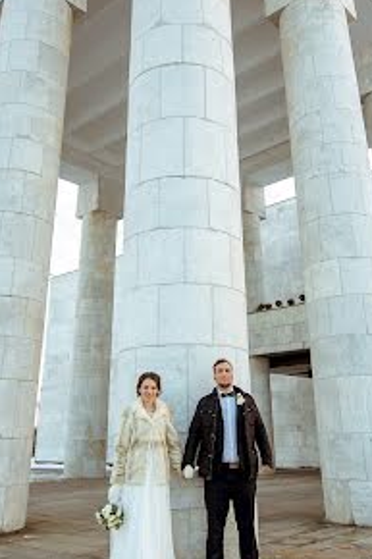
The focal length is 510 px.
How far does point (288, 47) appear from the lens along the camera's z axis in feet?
37.0

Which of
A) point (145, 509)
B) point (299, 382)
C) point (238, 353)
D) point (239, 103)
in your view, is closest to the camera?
point (145, 509)

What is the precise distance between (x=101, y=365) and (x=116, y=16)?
12900 millimetres

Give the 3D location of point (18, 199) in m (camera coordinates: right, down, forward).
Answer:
(-3.07, -1.45, 9.56)

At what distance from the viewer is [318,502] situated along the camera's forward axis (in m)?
11.6

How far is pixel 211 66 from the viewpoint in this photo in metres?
6.76

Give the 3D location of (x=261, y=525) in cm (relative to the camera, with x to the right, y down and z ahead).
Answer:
(127, 415, 852)

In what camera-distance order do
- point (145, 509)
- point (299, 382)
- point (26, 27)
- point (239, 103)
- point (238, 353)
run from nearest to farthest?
1. point (145, 509)
2. point (238, 353)
3. point (26, 27)
4. point (239, 103)
5. point (299, 382)

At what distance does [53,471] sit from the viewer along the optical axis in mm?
24647

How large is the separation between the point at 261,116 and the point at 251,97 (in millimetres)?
1486

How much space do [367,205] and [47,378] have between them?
28.5 m

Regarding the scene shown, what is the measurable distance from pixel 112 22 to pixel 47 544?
46.9ft

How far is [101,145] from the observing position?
21876 mm

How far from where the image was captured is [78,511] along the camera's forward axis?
1092 cm

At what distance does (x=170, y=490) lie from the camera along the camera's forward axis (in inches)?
200

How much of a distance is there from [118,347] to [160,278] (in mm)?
943

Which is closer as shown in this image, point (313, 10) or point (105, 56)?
point (313, 10)

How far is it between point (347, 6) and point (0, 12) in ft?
26.0

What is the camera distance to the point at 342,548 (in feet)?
21.3

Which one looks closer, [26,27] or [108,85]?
[26,27]

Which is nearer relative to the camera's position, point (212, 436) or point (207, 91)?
point (212, 436)

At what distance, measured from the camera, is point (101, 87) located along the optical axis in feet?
60.6

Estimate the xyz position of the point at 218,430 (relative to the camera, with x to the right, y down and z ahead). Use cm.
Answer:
(31, 143, 478)
